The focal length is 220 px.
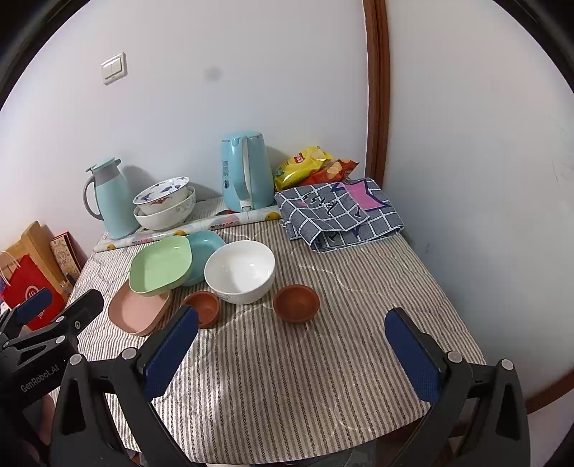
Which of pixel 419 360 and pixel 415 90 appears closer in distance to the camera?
pixel 419 360

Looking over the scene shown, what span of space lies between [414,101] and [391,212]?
32.8 cm

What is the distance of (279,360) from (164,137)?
66.2 centimetres

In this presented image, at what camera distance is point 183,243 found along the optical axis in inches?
16.45

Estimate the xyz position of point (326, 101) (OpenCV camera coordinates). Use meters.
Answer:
(0.107, -0.441, 0.575)

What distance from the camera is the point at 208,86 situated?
1.576 ft

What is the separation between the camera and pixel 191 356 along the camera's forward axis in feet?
0.952

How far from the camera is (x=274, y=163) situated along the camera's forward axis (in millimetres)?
672

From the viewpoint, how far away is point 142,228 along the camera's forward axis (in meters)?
0.577

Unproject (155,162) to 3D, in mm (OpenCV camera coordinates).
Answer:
(-432, -260, 570)

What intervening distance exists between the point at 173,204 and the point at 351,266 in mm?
461

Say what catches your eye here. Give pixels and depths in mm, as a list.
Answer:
- white bowl (239,271): 404 mm

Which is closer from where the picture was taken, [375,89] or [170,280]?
[170,280]

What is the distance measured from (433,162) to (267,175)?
43.8 centimetres

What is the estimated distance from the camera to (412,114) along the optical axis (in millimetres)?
466

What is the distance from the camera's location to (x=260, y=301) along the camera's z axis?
37.2cm

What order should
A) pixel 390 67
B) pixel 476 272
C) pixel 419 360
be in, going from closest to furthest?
1. pixel 419 360
2. pixel 476 272
3. pixel 390 67

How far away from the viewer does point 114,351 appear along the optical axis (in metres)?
0.274
